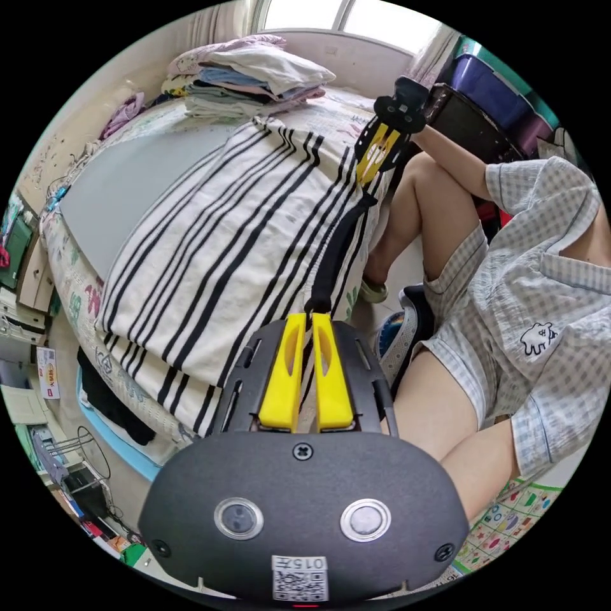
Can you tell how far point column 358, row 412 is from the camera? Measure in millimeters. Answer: Somewhere near 61 millimeters.
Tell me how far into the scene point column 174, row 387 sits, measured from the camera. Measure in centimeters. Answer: Maybe 18.7 centimeters.
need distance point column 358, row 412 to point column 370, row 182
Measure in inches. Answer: 16.7 inches or so.
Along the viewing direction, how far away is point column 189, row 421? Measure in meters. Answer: Maybe 0.179 meters.
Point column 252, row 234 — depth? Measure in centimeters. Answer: Estimated at 23.9 centimeters.
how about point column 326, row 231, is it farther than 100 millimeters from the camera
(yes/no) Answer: yes
